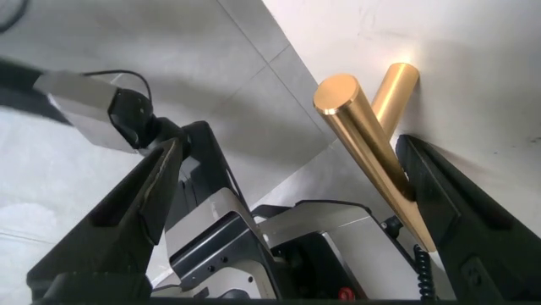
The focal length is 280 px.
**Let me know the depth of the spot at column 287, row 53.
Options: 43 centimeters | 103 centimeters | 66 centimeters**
66 centimeters

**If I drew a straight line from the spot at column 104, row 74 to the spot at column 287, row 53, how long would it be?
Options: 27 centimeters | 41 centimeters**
41 centimeters

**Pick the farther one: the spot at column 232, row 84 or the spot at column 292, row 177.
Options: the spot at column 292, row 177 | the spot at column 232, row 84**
the spot at column 292, row 177

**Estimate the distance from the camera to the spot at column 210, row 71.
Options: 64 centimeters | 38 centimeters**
64 centimeters

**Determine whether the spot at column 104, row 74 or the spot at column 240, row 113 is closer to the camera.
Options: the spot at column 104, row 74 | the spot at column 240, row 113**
the spot at column 104, row 74

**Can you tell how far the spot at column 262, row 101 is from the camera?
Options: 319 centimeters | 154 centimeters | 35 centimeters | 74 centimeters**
74 centimeters

